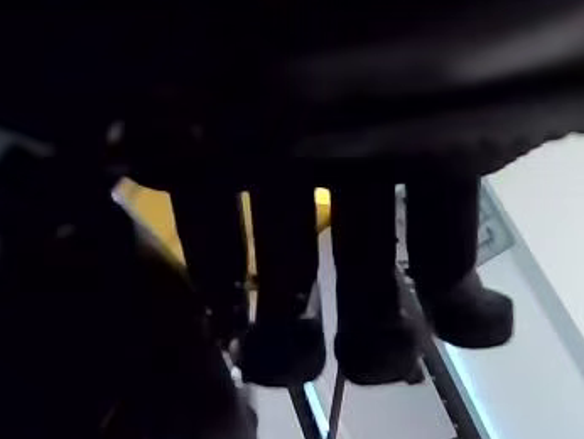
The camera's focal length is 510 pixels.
1. Camera distance of the surface at (404, 51), in cm? Format: JSON
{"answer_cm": 5.4}
2. How much more depth does the surface at (473, 282) have than the surface at (476, 115), in cm? Format: JSON
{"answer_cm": 4.9}
3. Of the two, the surface at (498, 336) and the surface at (157, 250), which one is farther back? Format: JSON
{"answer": "surface at (498, 336)"}
4. Find the depth of the surface at (443, 140). Answer in cm. Format: JSON
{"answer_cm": 6.5}
5. How far is the surface at (399, 95) from me, looking through this camera, in cm? Format: JSON
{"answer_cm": 5.8}
6. What is the true 3D distance from the surface at (157, 250) to the surface at (476, 115), in cm? Format: JSON
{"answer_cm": 4.2}
